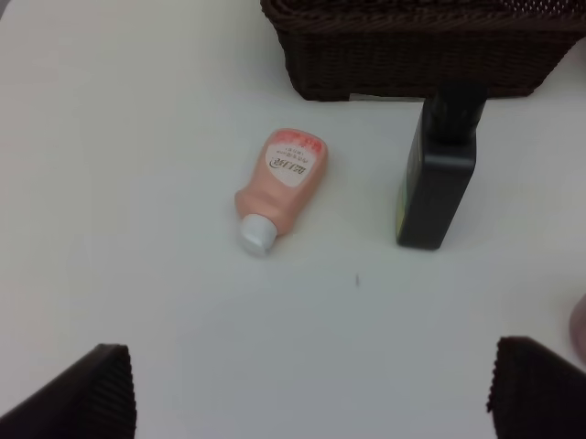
the surface at (482,387) camera distance (inches)	15
estimated depth of the surface at (179,69) (inches)	21
the surface at (99,259) z-depth (inches)	17
straight-line distance the surface at (5,368) to the surface at (179,69) (inches)	12
